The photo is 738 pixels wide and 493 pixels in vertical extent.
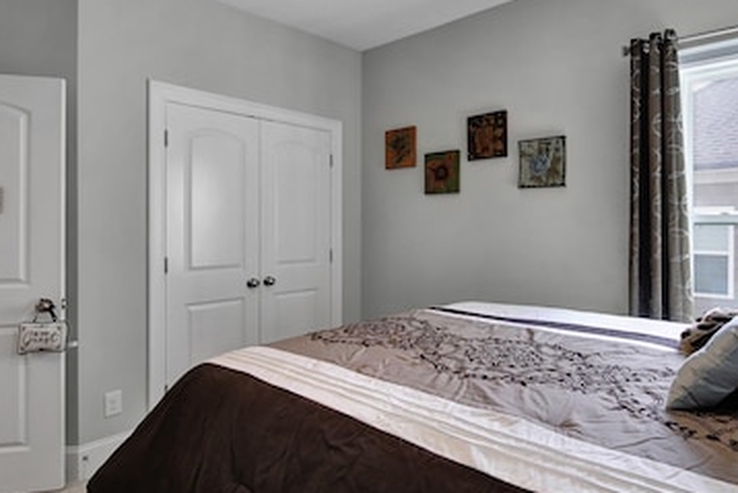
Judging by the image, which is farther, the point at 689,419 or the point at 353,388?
the point at 353,388

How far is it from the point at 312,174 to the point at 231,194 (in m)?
0.65

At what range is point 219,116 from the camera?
3457mm

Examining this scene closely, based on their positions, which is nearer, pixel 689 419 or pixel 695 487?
pixel 695 487

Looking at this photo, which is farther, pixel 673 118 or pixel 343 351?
pixel 673 118

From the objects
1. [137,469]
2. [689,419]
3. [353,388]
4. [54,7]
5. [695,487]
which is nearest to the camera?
[695,487]

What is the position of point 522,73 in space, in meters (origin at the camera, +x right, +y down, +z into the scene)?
(0.94, -1.05, 3.20)

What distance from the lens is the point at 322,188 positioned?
13.2 feet

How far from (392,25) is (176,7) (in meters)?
1.35

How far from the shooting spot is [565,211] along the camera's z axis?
9.93 ft

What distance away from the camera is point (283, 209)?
3.80m

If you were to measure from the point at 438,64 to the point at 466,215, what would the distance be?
1061 millimetres

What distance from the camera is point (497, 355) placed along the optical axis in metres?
1.62

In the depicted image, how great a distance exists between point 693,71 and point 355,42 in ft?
7.78

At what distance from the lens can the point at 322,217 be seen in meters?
4.03

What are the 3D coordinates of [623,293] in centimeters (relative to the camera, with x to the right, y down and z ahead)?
(138, 25, 277)

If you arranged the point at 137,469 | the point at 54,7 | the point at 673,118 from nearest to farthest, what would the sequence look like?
the point at 137,469 → the point at 673,118 → the point at 54,7

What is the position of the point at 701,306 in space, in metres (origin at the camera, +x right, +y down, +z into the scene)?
(1.73, 0.31, 2.62)

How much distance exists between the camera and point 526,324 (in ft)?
6.95

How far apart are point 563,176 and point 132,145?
2.39m

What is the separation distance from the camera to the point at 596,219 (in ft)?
9.47

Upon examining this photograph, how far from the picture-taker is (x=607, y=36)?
9.20ft

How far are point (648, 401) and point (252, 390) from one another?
0.97 metres
